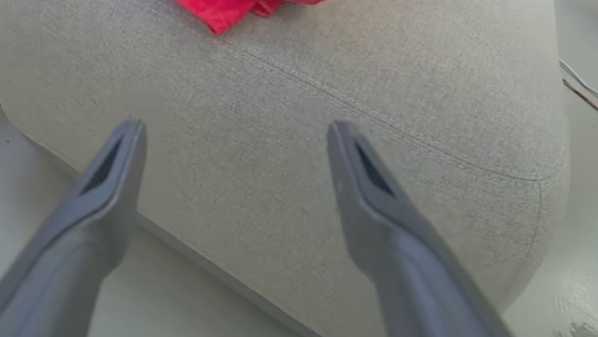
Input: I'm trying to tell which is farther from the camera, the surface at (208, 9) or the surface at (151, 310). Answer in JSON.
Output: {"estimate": "surface at (151, 310)"}
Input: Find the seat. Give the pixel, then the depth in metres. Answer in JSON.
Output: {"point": [277, 98], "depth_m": 0.337}
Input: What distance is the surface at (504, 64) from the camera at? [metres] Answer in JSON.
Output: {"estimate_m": 0.396}
